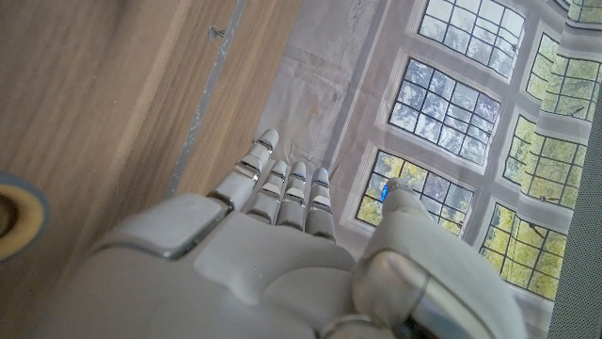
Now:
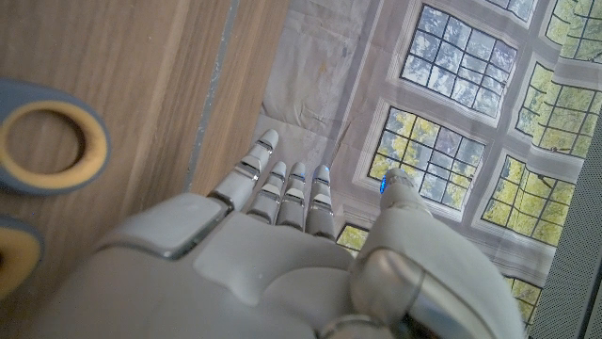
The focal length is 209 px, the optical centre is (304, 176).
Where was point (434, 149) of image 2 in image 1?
[422, 193]
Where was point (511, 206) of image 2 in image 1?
[503, 256]
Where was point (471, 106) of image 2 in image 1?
[458, 153]
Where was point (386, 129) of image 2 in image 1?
[374, 172]
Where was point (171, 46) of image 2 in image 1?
[141, 107]
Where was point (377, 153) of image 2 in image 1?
[365, 196]
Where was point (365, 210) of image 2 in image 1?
[352, 253]
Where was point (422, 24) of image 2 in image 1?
[409, 76]
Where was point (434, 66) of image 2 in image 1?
[420, 114]
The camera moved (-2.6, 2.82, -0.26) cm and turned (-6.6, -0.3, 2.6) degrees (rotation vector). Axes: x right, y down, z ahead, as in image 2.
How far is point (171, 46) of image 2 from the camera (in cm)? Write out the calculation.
Same point in image 1: (141, 107)
Lens distortion: small, but non-square pixels can throw off triangulation
Estimated depth ~ 15.3 cm
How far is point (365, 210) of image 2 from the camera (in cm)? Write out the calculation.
Same point in image 1: (352, 253)
Lens distortion: small, but non-square pixels can throw off triangulation
Estimated depth ~ 50.2 cm
